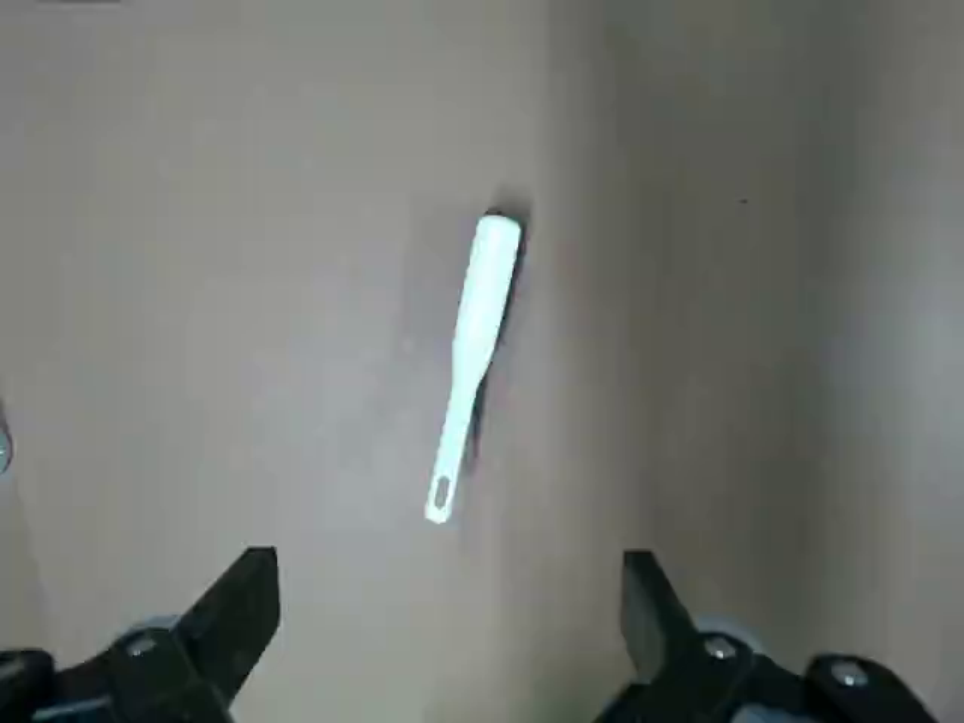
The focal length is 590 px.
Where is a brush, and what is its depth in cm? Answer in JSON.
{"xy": [472, 353], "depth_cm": 53.4}
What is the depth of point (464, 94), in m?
0.529
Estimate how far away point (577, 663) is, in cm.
63.6
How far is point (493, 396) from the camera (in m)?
0.581
